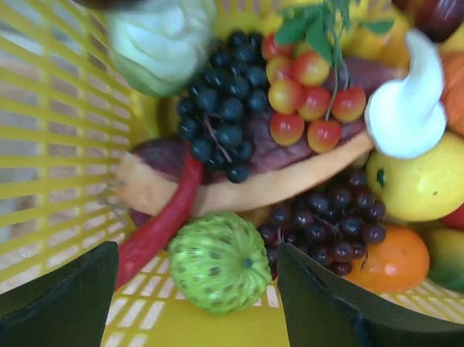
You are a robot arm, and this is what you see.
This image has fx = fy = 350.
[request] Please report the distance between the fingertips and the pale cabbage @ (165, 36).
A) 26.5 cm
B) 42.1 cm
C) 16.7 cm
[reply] C
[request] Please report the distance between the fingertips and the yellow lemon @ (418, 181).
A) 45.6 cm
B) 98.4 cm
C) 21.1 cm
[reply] C
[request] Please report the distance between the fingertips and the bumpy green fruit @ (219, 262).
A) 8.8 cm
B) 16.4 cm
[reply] A
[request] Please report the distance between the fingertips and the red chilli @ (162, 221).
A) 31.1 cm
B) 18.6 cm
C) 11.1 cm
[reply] C
